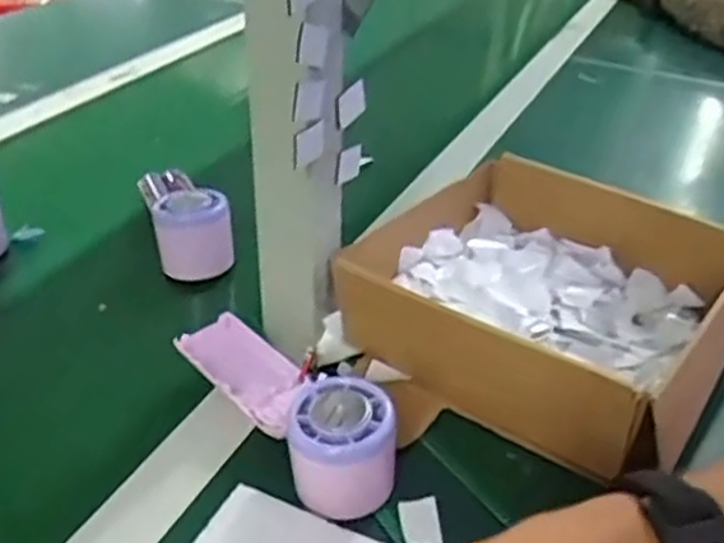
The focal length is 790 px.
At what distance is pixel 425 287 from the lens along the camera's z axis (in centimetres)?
53.6

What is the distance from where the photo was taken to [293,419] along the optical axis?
0.407 meters

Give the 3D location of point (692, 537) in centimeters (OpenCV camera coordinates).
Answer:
(12.4, 10.0, 29.5)

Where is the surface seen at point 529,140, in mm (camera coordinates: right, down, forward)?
(241, -187, 1127)

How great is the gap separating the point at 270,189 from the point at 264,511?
0.614ft

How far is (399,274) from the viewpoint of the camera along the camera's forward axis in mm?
549

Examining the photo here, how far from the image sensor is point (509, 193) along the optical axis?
622 millimetres

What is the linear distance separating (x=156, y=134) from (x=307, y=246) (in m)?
0.401

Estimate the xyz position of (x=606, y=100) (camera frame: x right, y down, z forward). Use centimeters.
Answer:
(32.2, -22.6, 103.6)

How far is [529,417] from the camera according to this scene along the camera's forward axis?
0.451m

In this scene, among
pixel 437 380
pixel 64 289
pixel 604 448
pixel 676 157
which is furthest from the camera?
pixel 676 157

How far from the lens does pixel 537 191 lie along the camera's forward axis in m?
0.613

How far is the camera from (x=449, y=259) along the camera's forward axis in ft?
1.905

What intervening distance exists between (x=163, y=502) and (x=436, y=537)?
0.472 feet

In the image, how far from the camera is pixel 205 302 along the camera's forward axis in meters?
0.610

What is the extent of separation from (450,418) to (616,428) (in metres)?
0.104

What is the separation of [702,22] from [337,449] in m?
1.009

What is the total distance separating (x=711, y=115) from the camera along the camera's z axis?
3.321ft

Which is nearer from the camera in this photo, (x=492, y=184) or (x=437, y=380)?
(x=437, y=380)

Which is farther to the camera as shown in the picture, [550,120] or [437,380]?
[550,120]

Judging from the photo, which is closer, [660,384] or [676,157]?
[660,384]

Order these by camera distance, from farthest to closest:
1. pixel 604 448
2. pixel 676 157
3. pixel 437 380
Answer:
pixel 676 157, pixel 437 380, pixel 604 448

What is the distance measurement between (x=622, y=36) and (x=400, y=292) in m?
0.914
